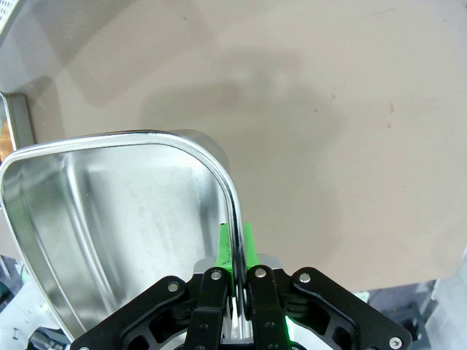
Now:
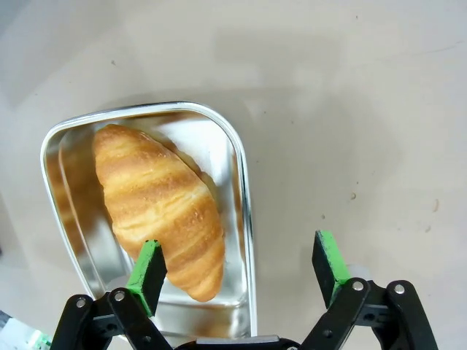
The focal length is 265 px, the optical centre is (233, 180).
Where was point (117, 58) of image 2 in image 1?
[188, 15]
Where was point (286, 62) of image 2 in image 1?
[288, 20]
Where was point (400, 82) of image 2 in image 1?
[354, 30]
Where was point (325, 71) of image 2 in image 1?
[309, 25]
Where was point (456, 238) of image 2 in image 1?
[414, 136]
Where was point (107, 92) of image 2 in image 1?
[179, 35]
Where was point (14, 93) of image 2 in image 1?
[96, 38]
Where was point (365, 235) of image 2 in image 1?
[344, 126]
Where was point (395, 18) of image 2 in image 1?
out of view
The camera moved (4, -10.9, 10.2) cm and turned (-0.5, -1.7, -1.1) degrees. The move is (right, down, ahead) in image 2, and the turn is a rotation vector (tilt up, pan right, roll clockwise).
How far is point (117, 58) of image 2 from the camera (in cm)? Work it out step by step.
Match in image 1: (188, 15)
Lens distortion: too large to triangulate
Depth by eye ≈ 15.9 cm
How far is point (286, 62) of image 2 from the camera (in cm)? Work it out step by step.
Match in image 1: (288, 20)
Lens distortion: too large to triangulate
Depth by eye ≈ 15.1 cm
